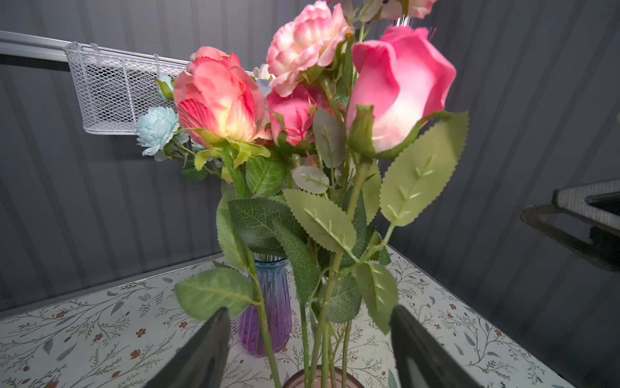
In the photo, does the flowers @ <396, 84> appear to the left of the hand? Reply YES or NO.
NO

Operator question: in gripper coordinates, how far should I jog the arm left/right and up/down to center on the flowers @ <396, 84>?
right: 4.2 cm, then up: 8.5 cm

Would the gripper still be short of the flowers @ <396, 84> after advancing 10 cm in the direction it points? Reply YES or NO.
NO

